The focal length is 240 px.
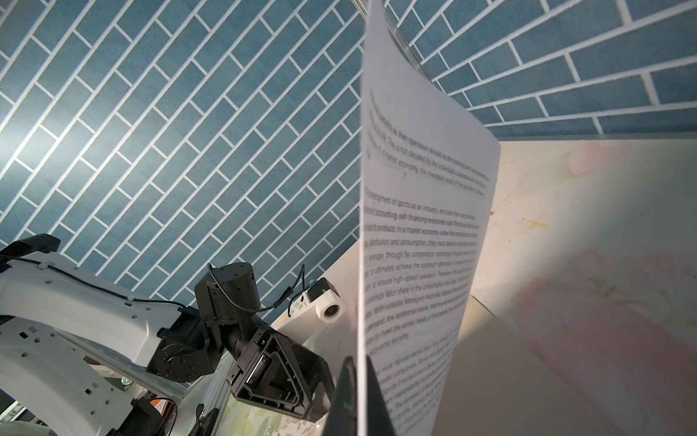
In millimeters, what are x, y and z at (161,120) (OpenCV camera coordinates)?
(-413, -216, 523)

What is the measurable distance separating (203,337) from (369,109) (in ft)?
1.12

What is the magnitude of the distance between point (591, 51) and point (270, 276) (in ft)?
2.27

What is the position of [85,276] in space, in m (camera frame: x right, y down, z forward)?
(-0.310, 0.052, 0.281)

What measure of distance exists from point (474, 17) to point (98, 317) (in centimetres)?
59.2

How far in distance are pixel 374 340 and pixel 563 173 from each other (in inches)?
12.59

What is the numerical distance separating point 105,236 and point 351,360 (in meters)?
0.76

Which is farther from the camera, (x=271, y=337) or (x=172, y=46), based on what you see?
(x=172, y=46)

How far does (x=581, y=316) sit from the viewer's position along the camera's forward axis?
0.18 m

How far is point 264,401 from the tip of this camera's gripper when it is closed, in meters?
0.21

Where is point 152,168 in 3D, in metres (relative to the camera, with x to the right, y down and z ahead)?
(-0.452, -0.127, 0.547)

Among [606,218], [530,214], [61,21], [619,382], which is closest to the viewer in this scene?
[619,382]

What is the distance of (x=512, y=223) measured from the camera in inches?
11.25

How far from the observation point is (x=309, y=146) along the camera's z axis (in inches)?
22.77

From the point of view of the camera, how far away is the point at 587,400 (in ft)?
0.48

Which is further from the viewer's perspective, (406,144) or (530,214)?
(530,214)

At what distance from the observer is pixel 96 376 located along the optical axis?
0.34m

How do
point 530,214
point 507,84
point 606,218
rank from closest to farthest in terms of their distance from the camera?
point 606,218 → point 530,214 → point 507,84

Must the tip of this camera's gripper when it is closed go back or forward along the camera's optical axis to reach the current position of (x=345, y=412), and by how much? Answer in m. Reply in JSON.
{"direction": "back", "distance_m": 0.028}

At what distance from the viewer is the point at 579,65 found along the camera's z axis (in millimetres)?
275

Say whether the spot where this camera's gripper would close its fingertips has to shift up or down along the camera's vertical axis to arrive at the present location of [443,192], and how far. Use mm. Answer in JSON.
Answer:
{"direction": "up", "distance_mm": 67}

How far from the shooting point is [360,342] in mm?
87

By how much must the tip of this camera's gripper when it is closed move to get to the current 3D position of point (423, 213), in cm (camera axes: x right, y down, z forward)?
(3.2, -5.6, 1.4)

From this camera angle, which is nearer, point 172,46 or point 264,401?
point 264,401

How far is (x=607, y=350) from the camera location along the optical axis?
156 mm

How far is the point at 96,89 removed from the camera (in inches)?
19.40

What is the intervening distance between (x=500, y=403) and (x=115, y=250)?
79.9cm
